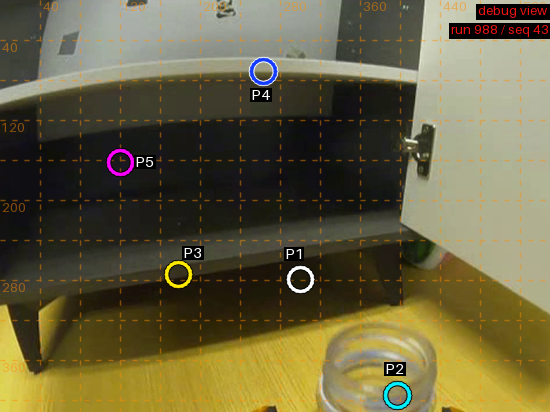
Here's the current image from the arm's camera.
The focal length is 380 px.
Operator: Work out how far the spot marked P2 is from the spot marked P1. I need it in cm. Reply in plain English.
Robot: About 41.0 cm, straight-line.
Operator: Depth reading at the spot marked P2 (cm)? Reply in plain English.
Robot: Approximately 9.1 cm.
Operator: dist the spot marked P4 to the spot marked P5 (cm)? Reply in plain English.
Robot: The distance is about 32.5 cm.
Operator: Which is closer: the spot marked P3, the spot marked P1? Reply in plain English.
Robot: The closer one is the spot marked P3.
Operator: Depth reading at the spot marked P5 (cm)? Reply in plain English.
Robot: The spot marked P5 sits about 54.2 cm away.
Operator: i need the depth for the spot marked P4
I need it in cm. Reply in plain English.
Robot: It's roughly 31.5 cm from the lens.
